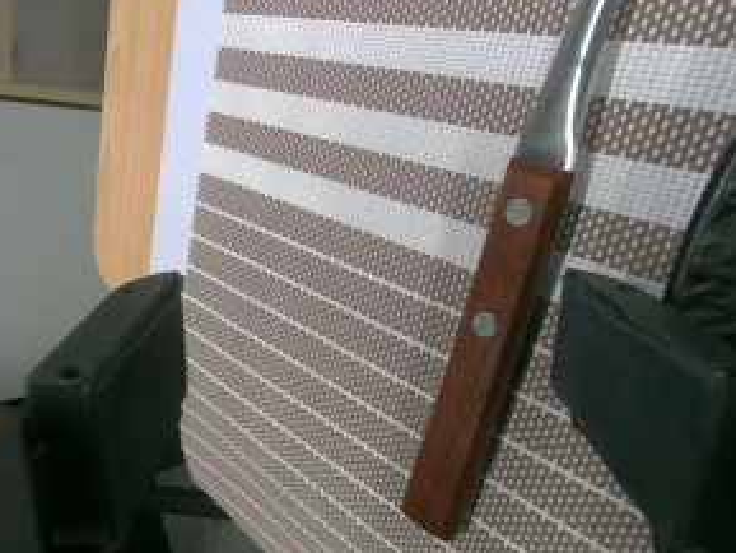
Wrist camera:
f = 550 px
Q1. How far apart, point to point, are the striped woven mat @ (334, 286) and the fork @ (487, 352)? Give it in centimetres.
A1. Around 5.8cm.

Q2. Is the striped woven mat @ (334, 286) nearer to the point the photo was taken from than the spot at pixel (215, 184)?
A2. Yes.

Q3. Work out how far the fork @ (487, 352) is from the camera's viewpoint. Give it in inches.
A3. Around 5.1in.

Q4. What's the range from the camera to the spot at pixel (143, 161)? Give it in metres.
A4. Around 0.269m.

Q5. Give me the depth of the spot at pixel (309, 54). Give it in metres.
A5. Around 0.169m.

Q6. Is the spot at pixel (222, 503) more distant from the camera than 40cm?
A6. No.

